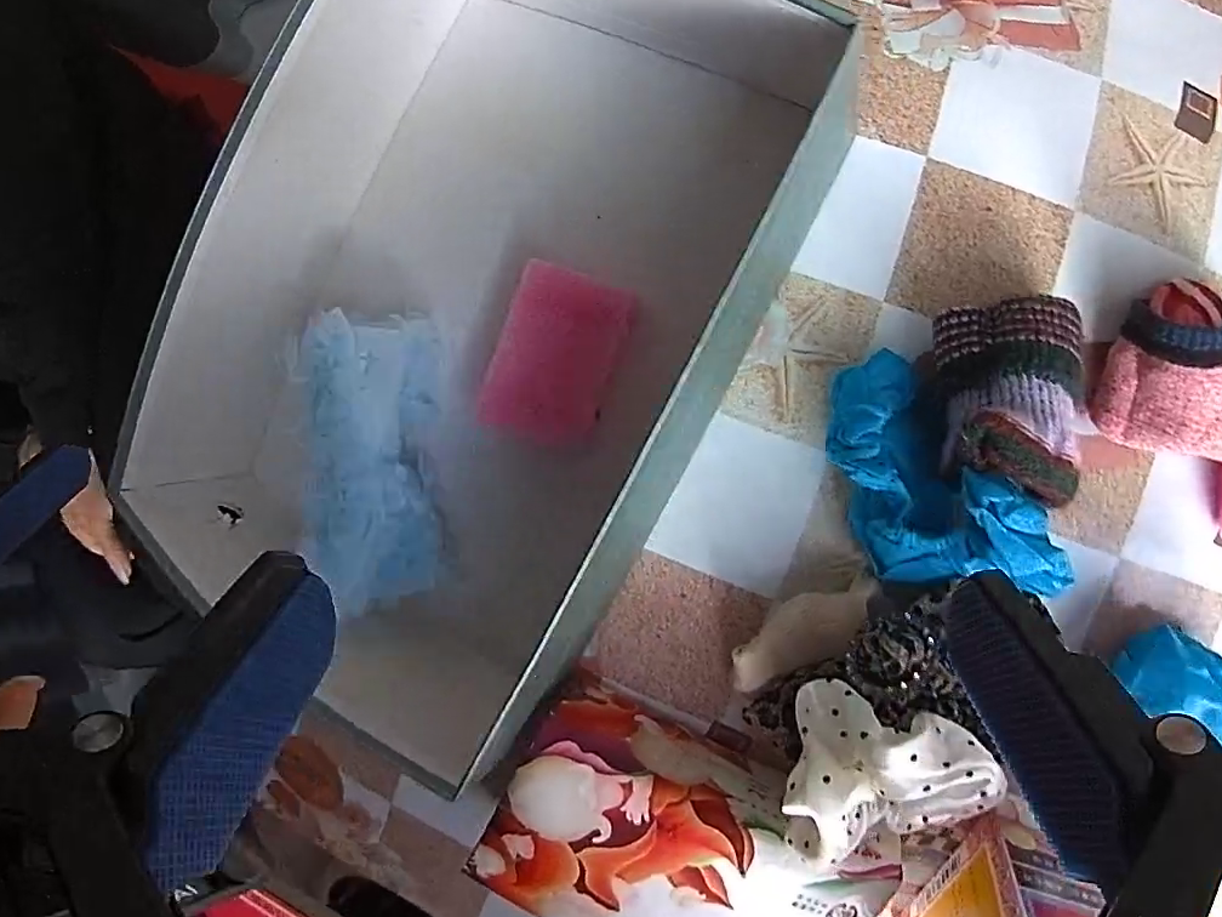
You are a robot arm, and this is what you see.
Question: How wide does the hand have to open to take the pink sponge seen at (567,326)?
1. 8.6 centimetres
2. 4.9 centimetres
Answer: 2.

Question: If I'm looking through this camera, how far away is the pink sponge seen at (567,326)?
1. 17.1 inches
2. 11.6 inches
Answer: 2.

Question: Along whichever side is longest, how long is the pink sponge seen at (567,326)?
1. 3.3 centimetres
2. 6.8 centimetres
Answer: 2.

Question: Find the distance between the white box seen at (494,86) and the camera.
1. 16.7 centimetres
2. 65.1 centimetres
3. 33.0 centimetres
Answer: 3.

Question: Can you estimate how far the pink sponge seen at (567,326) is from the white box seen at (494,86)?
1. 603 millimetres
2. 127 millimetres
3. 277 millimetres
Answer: 2.

